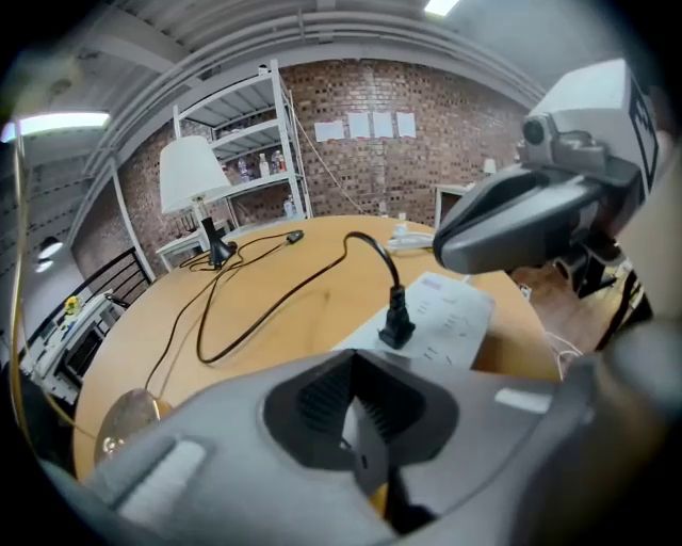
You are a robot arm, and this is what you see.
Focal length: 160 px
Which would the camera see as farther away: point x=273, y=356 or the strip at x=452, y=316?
point x=273, y=356
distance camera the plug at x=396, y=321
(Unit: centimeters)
9.9 centimeters
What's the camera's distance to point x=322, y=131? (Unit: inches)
51.6 inches
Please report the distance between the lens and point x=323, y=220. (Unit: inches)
24.7 inches
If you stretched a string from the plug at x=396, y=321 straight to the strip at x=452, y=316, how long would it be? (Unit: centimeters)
6.1 centimeters
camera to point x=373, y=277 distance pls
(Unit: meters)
0.236 meters
